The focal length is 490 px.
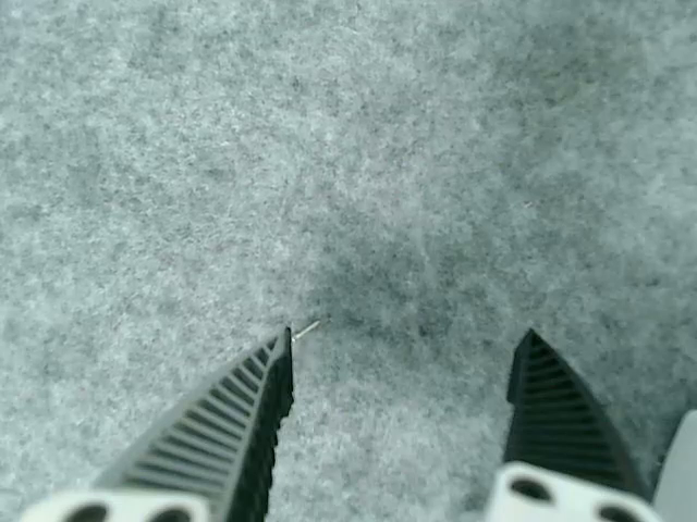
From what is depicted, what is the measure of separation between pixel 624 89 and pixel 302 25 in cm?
8.4

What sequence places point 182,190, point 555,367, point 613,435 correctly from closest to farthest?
point 613,435 < point 555,367 < point 182,190

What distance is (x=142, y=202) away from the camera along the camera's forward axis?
0.130 metres

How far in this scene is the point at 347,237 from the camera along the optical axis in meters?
0.128

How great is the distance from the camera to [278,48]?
12.6 cm

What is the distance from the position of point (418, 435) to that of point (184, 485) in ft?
0.241

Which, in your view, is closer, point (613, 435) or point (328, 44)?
point (613, 435)

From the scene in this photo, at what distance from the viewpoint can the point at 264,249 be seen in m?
0.129

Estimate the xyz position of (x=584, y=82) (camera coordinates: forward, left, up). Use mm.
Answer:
(126, -63, 44)

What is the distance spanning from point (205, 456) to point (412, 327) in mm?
64

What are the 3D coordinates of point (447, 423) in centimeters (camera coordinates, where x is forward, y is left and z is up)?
(13.3, -2.9, -4.5)

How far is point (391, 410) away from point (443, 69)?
0.294 feet

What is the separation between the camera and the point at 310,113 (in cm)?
12.7

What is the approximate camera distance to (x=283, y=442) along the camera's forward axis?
132 mm

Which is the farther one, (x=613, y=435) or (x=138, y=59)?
(x=138, y=59)

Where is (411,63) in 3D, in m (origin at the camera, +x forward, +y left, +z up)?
(0.126, -0.019, 0.049)

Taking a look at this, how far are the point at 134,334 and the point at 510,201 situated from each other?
0.104 metres

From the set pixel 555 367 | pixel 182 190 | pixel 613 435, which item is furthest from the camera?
pixel 182 190

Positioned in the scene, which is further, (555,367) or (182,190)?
(182,190)

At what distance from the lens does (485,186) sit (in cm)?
12.7

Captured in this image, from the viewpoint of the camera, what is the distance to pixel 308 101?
0.127m

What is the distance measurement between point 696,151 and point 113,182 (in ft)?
0.496

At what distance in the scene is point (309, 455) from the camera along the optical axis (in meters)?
0.132
